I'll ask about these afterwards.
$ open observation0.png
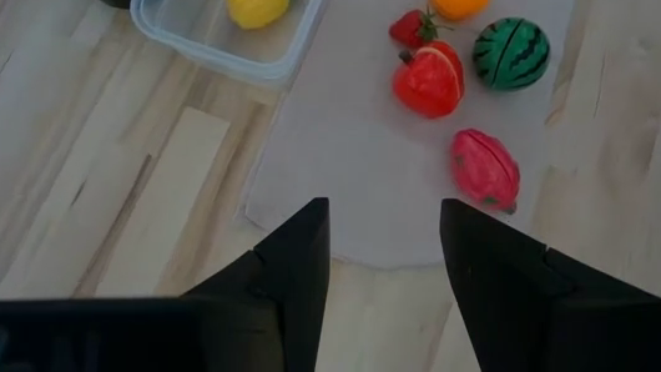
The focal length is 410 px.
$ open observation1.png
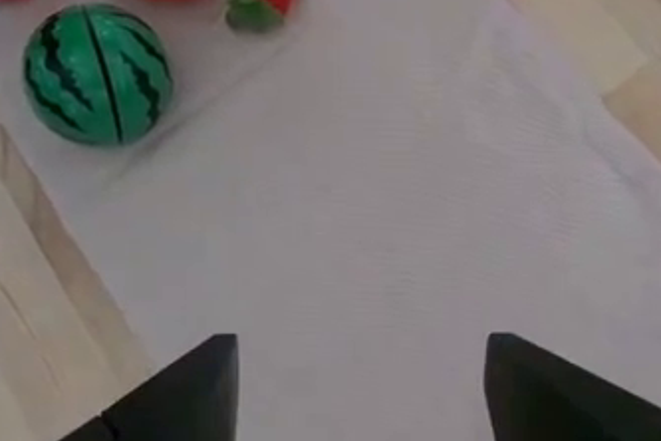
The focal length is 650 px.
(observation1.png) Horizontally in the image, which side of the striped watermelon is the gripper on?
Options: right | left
right
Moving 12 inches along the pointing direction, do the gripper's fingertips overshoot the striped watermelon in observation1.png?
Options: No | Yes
Yes
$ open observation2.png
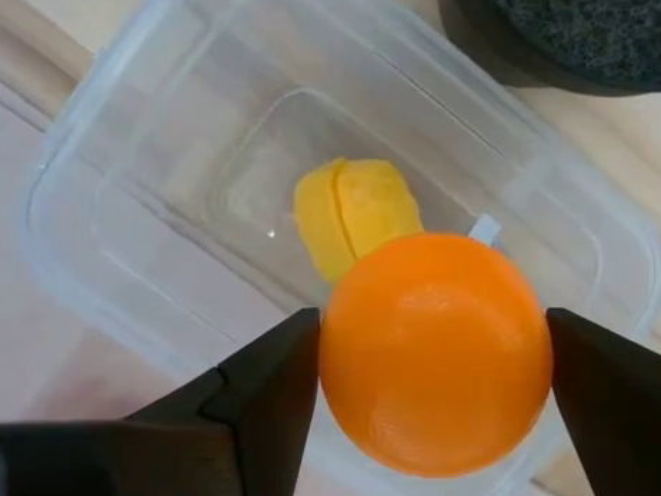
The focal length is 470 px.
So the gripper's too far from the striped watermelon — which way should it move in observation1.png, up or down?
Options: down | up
up
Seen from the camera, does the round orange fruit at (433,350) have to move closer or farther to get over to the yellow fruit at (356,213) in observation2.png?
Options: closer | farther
farther
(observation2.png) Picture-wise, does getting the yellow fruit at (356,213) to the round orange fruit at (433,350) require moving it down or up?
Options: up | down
down
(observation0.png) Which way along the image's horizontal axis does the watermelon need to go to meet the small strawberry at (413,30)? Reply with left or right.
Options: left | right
left
